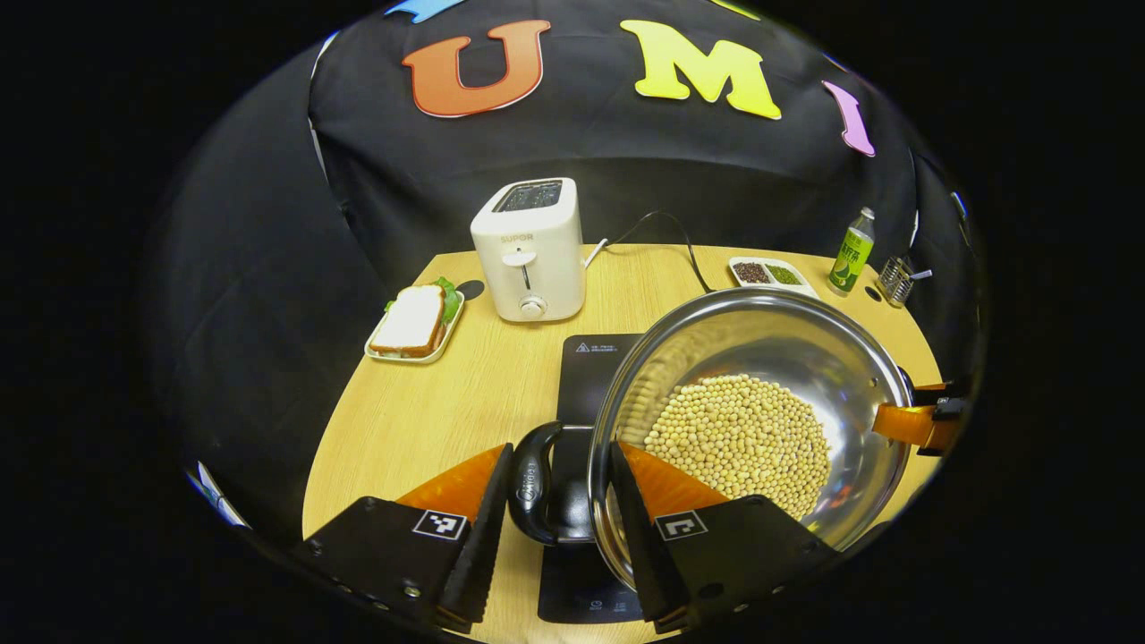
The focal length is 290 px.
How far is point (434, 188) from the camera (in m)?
0.476
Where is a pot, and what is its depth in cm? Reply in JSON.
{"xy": [757, 332], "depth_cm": 18.7}
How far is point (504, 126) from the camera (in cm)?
39.5
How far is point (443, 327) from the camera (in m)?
0.350
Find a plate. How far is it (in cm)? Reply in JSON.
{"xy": [387, 359], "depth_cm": 32.1}
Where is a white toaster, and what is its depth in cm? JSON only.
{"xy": [526, 224], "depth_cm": 26.8}
